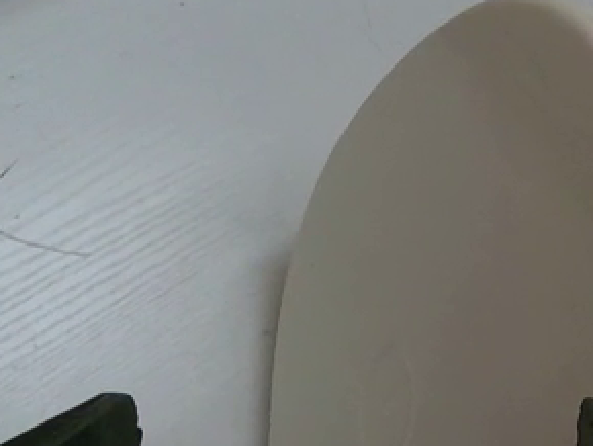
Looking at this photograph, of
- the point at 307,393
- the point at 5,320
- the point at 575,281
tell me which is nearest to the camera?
the point at 575,281

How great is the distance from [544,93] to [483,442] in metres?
0.083

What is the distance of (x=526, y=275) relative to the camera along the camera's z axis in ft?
0.589

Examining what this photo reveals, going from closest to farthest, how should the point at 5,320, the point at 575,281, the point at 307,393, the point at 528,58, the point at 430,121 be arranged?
the point at 575,281, the point at 528,58, the point at 430,121, the point at 307,393, the point at 5,320

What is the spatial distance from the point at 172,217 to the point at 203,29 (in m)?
0.097

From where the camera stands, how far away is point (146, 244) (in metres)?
0.365

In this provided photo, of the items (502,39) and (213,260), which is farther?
(213,260)

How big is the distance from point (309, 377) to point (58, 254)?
0.126 meters

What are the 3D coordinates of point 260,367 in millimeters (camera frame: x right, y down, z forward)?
(-16, 66, 365)

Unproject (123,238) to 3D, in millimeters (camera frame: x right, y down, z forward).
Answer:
(-75, 8, 362)

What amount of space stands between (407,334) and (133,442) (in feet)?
0.336

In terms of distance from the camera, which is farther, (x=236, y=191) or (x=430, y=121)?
(x=236, y=191)

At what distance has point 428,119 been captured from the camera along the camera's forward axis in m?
0.236

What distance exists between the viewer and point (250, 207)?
386 mm

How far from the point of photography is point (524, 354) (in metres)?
0.175

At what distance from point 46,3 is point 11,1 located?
1.4 cm

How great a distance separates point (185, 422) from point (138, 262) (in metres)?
0.073

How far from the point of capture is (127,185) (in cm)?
37.0

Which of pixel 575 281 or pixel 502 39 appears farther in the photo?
pixel 502 39

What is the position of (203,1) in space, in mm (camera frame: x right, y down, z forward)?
(-44, -106, 411)

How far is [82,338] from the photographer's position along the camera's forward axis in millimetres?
343

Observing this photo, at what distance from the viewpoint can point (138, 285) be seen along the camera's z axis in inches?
14.09

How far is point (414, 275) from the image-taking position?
0.232 m
